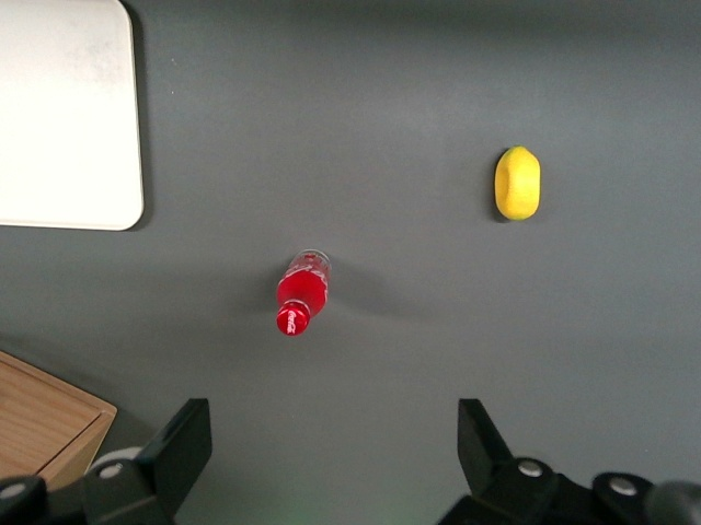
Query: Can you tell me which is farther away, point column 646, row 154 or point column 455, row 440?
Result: Point column 455, row 440.
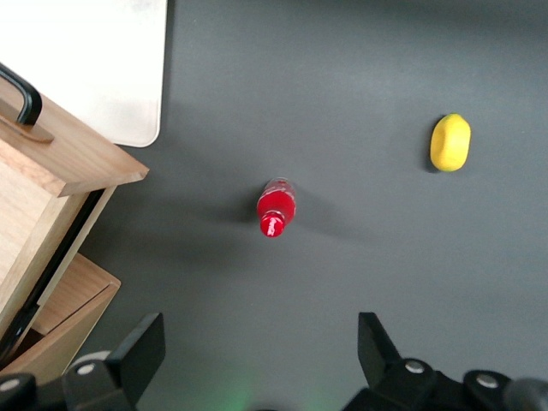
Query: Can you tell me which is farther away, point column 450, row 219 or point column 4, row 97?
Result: Point column 450, row 219.
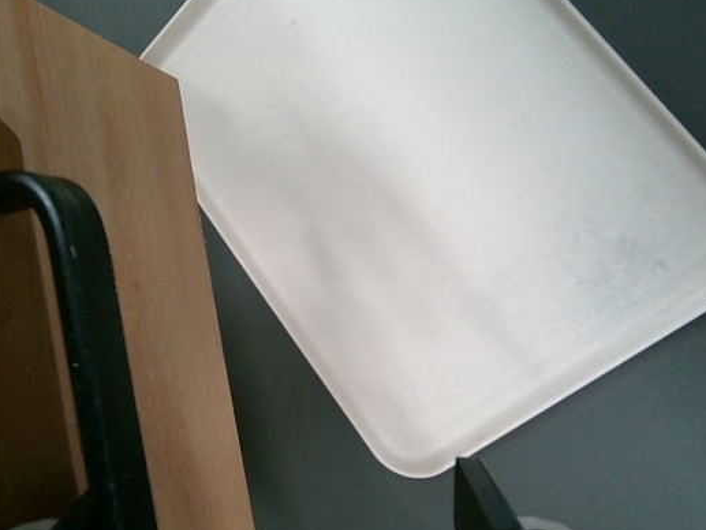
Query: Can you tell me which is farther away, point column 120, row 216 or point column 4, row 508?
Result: Point column 120, row 216.
